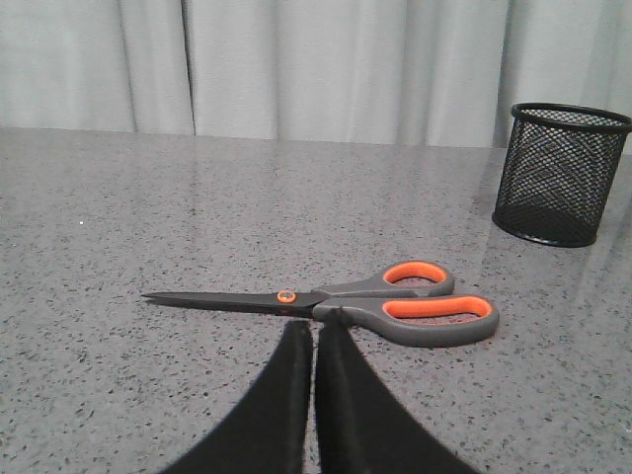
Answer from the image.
How far must the jaws travel forward to reach the level of the scissors at (407, 313), in millimeters? Number only.

142

How should I move, left or right, to get my gripper in line with the scissors at (407, 313)?

right

